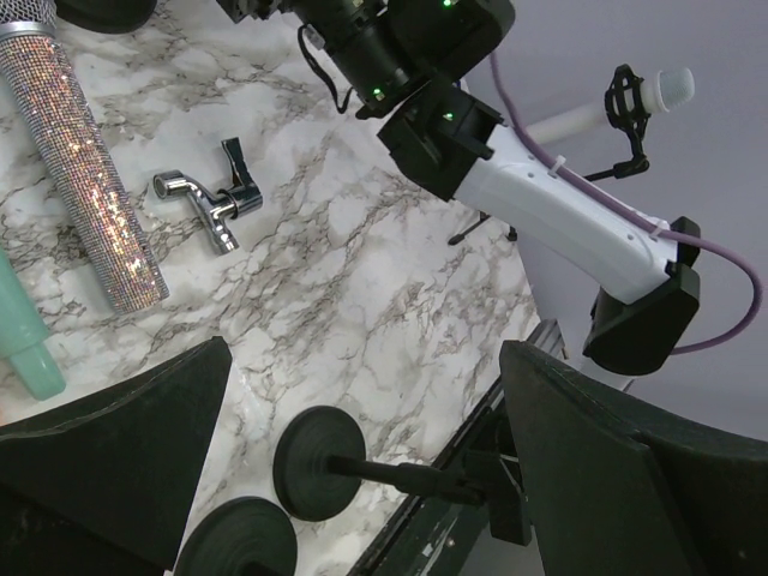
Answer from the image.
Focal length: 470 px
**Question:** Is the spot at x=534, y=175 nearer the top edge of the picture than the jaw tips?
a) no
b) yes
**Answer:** b

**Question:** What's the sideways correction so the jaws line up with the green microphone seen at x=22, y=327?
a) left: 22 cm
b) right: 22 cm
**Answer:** a

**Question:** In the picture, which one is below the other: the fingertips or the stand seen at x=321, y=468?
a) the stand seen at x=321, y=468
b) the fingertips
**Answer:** a

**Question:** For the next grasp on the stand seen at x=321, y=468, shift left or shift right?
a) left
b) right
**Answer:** a

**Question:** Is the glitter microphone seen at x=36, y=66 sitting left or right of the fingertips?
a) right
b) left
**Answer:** b

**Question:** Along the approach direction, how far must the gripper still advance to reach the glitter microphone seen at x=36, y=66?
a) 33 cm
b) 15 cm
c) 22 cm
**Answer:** c

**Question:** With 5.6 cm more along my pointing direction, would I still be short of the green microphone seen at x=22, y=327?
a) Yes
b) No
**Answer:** a

